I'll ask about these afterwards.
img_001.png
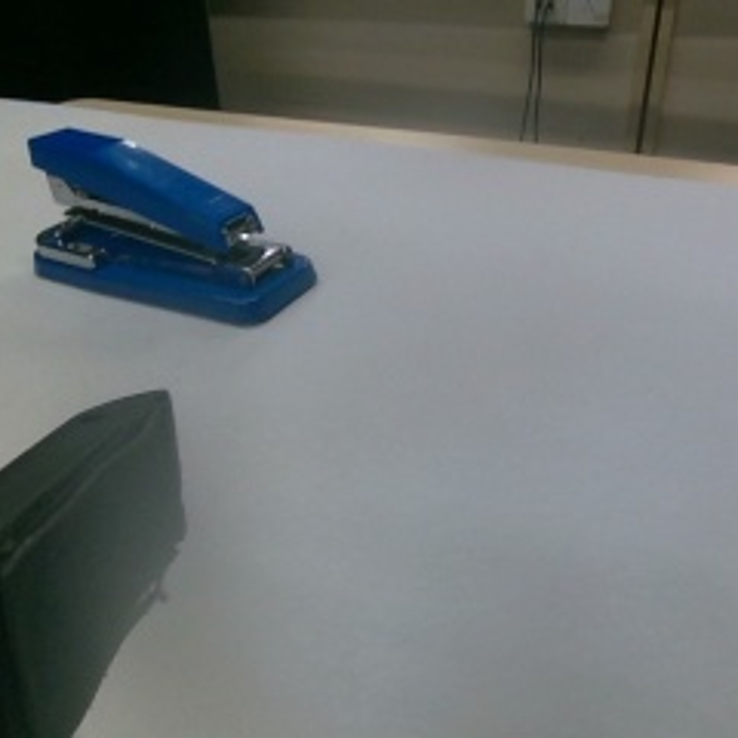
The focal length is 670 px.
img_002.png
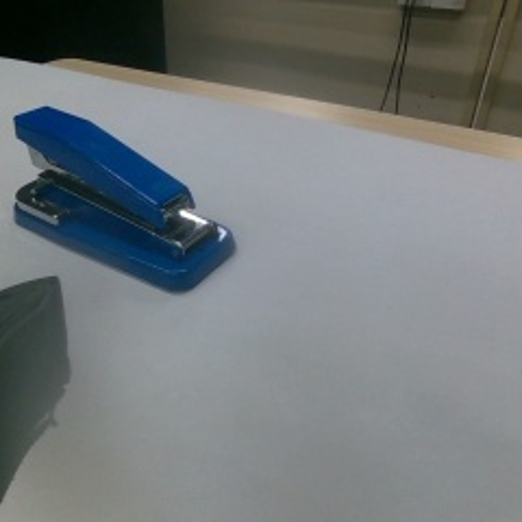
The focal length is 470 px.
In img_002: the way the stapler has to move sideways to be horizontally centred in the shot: right.
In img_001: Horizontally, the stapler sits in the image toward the left.
